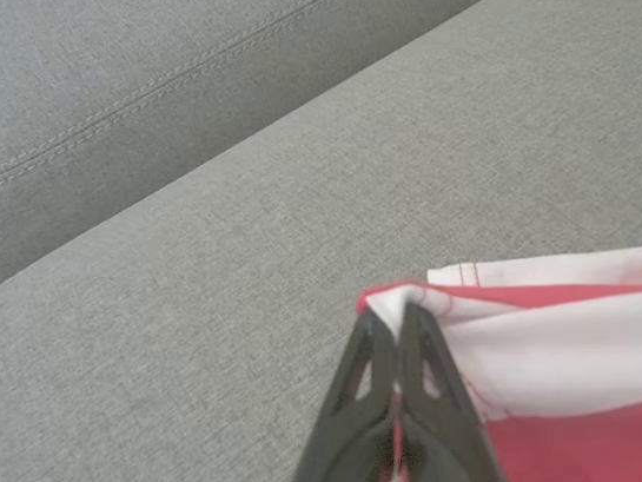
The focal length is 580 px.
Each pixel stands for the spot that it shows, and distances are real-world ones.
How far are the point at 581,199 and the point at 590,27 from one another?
4.56 inches

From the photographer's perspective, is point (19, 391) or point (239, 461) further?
point (19, 391)

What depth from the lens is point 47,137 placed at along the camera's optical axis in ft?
1.179

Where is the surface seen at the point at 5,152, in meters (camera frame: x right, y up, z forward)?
(-0.183, 0.052, 0.357)

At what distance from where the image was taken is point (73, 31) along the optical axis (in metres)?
0.382

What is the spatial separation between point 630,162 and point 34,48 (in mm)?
353

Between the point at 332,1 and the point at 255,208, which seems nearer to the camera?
the point at 255,208

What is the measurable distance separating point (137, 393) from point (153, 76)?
226 millimetres

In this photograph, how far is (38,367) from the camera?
23.1 centimetres

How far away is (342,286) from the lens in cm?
22.2

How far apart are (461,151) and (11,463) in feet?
0.680

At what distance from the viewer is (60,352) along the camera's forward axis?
232 millimetres

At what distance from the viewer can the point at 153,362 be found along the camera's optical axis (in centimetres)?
22.0

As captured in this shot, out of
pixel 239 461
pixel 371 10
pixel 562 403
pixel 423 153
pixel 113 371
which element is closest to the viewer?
pixel 562 403

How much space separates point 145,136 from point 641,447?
1.055 ft

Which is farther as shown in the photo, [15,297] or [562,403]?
[15,297]

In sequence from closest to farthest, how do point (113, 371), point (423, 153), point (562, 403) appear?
point (562, 403), point (113, 371), point (423, 153)

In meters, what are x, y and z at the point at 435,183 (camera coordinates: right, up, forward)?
(0.048, 0.025, 0.242)

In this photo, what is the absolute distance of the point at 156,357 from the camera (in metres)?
0.221

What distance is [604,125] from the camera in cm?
24.1

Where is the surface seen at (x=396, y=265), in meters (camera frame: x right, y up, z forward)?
(0.029, -0.009, 0.222)

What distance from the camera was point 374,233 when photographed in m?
0.233
